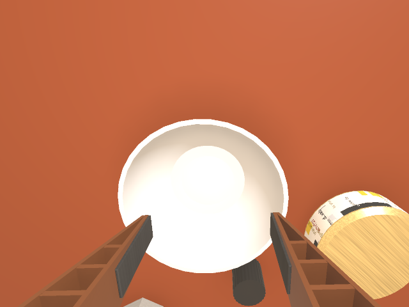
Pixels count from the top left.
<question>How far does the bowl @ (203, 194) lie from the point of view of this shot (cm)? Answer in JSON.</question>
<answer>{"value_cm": 19.9}</answer>
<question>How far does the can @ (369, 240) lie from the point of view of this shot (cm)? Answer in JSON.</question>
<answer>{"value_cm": 16.5}</answer>
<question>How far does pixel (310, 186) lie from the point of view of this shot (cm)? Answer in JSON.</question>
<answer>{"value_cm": 19.4}</answer>
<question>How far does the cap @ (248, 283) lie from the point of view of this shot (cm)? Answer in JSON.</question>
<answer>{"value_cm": 19.3}</answer>
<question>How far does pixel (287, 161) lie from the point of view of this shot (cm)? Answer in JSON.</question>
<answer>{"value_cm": 19.0}</answer>
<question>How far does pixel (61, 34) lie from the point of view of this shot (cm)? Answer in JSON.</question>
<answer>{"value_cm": 17.9}</answer>
